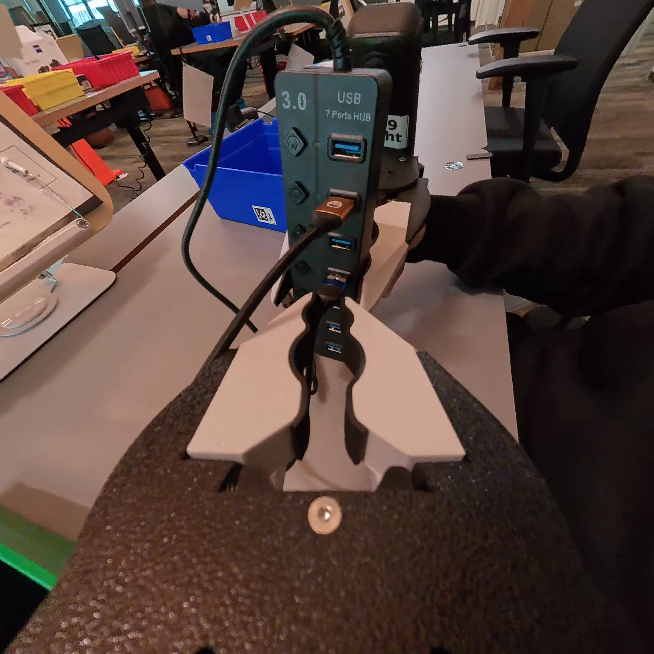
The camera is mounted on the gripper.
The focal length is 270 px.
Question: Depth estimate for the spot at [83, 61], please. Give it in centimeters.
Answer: 173.6

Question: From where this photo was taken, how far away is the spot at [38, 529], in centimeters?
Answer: 23.2

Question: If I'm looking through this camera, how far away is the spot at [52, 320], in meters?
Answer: 0.402

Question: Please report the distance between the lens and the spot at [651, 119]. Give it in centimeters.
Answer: 209.8

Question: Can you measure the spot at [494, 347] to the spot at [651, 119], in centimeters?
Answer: 334.9

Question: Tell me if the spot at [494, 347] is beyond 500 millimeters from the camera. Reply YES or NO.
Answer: NO

